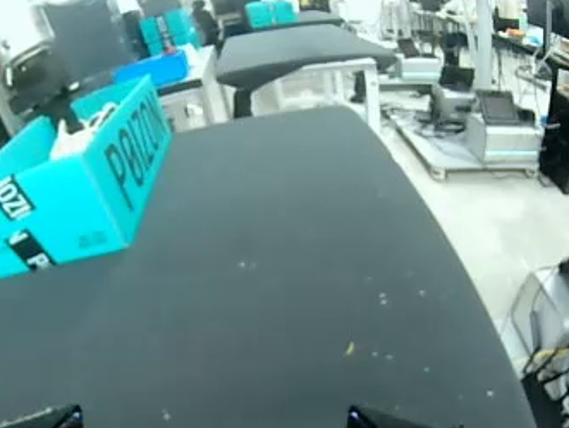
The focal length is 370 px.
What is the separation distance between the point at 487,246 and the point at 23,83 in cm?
164.3

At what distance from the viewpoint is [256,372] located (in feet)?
0.977

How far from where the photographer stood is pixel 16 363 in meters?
0.321

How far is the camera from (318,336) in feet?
1.063

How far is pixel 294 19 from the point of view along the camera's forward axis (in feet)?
8.549

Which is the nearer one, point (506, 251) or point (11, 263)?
point (11, 263)

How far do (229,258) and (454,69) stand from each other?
2378 millimetres

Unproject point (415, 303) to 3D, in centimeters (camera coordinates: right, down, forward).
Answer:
(13.4, 8.3, 34.2)

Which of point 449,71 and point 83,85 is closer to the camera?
point 83,85

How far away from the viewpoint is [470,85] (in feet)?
7.125

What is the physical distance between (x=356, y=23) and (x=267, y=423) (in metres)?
4.780

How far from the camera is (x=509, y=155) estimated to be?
1.758 m

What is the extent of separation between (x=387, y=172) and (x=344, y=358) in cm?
32.8

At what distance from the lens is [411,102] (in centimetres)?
275.5

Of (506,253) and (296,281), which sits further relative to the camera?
(506,253)

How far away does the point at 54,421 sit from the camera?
0.229 feet

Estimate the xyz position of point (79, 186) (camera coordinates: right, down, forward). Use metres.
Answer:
(-0.248, -0.043, 0.400)
